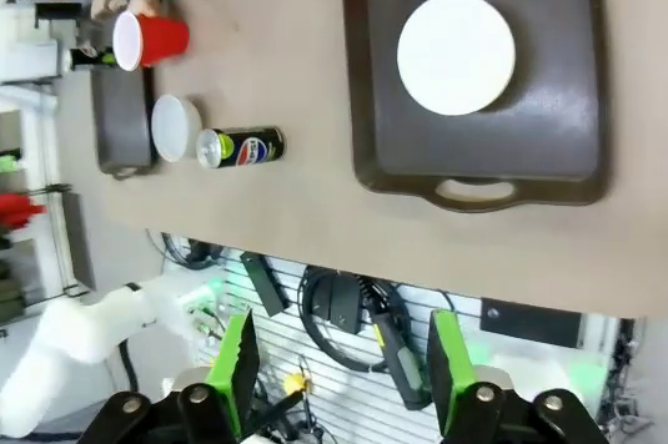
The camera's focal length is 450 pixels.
In camera coordinates, the tray at pixel column 538, row 141 has a depth of 0.411 m.
The can at pixel column 250, row 145 is approximately 0.047 m in width.
In the real scene, the can at pixel column 250, row 145 and the tray at pixel column 538, row 141 are separated by 0.348 m, point to point.
The can at pixel column 250, row 145 lies at roughly 0.571 m from the camera.
